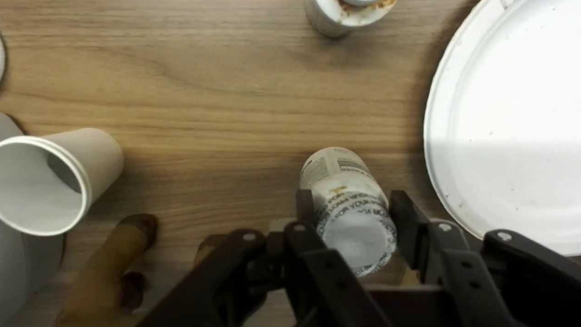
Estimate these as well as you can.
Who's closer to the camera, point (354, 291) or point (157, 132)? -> Point (354, 291)
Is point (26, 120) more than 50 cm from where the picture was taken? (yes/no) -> No
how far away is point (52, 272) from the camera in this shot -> 27.4 cm
